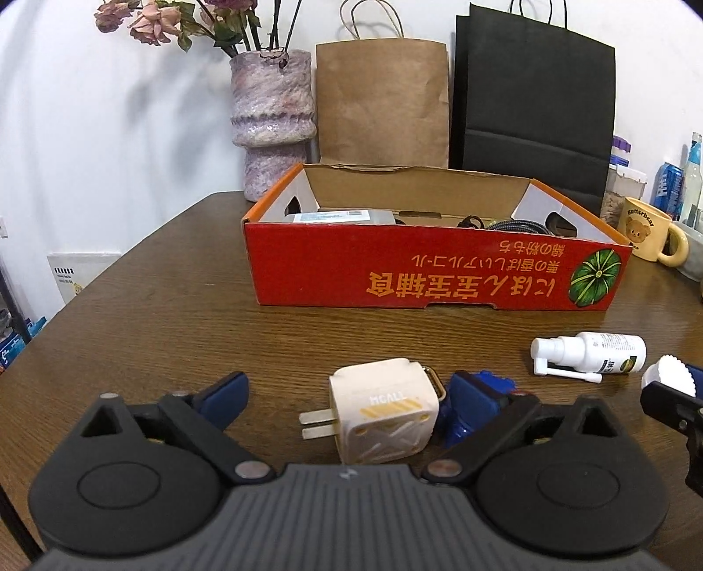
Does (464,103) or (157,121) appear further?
(157,121)

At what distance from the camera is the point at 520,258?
8.65 inches

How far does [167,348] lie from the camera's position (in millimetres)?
211

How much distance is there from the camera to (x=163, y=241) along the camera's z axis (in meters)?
0.379

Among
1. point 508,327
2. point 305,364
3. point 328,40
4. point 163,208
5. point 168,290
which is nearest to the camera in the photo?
point 305,364

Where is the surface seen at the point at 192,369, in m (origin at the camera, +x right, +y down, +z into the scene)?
(-0.104, 0.050, 0.195)

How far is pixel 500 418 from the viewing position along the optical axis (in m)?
0.079

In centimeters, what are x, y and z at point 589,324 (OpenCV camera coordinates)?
(21.1, 2.8, 23.2)

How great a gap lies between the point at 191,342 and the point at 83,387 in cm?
9.4

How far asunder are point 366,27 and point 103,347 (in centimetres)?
57.5

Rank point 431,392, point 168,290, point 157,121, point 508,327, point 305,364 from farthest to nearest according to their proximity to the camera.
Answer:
1. point 157,121
2. point 168,290
3. point 508,327
4. point 305,364
5. point 431,392

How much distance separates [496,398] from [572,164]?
1.526ft

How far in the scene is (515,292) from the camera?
0.239m

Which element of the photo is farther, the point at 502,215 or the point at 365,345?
the point at 502,215

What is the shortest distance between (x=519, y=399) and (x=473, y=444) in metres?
0.033

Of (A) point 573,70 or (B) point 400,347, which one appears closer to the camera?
(B) point 400,347

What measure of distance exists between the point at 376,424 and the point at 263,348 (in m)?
0.117

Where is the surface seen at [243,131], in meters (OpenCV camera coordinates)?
(-0.154, -0.234, 0.418)

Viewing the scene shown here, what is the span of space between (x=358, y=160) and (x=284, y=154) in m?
0.115

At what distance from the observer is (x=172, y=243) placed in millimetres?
372

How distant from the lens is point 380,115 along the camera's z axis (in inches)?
17.31

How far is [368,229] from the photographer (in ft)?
0.698

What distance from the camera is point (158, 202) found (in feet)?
2.067
